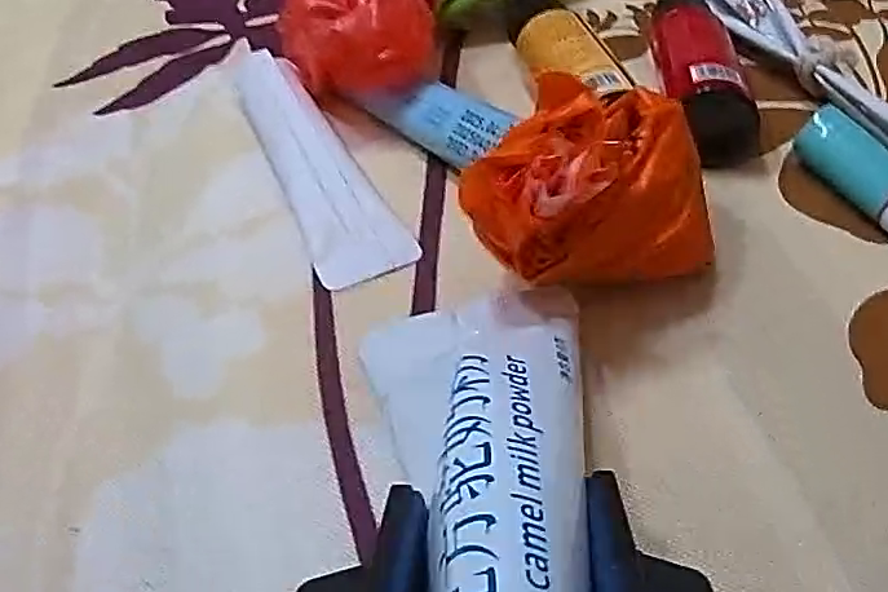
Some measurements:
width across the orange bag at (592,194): 1.9in.
